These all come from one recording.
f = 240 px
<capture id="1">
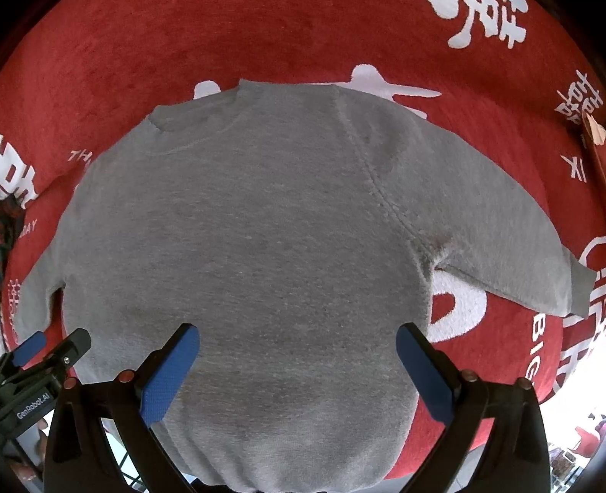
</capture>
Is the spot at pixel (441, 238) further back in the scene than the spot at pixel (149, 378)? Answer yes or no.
yes

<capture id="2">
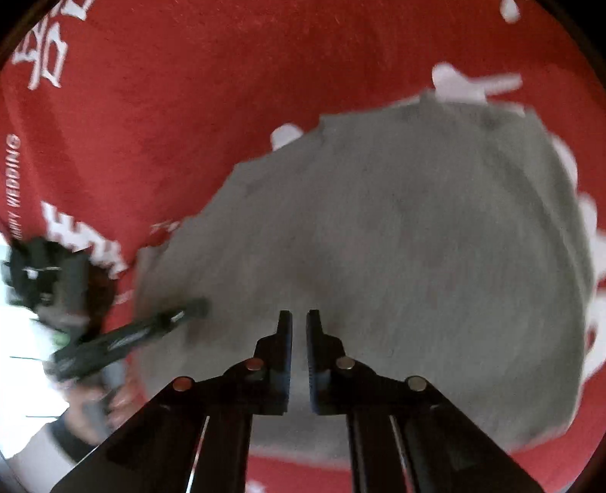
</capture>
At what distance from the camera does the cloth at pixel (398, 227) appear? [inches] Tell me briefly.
Approximately 6.0 inches.

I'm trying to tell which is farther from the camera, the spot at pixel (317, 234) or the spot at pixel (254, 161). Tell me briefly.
Looks like the spot at pixel (254, 161).

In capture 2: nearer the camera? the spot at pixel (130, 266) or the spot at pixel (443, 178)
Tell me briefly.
It's the spot at pixel (443, 178).

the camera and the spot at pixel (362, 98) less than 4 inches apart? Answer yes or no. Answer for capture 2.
no

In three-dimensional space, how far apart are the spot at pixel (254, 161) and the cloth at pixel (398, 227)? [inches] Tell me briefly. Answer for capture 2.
Around 7.2 inches, point to point.

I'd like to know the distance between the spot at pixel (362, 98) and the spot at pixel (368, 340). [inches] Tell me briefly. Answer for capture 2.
Straight line: 8.6 inches.

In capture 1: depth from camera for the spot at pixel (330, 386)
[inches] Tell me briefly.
Close to 6.1 inches.

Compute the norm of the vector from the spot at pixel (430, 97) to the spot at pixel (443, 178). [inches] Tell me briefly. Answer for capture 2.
It's about 3.9 inches.

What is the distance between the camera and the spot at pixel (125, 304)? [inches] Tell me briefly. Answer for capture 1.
The spot at pixel (125, 304) sits about 6.5 inches away.

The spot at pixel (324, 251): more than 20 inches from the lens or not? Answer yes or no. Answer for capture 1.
no

